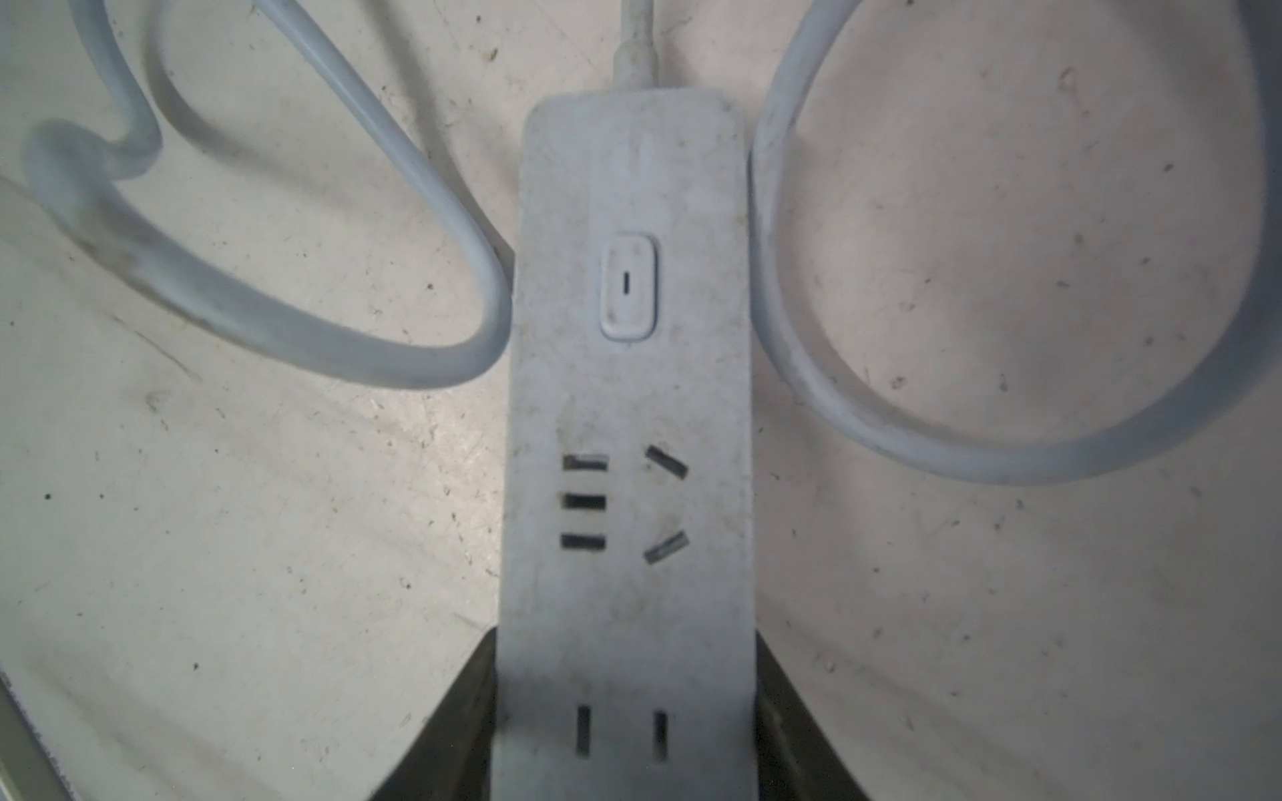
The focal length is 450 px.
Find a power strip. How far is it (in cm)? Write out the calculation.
Position in the image: (625, 593)
Endpoints: (509, 445), (751, 443)
Span in pixels = √((751 − 509)² + (445 − 443)²) = 242 px
Real span ≈ 4.3 cm
Distance from the camera = focal length × real span ÷ span in pixels = 450 × 4.3 ÷ 242 = 8.0 cm
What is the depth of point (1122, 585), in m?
0.098
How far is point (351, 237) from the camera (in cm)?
12.7
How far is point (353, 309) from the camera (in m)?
0.127
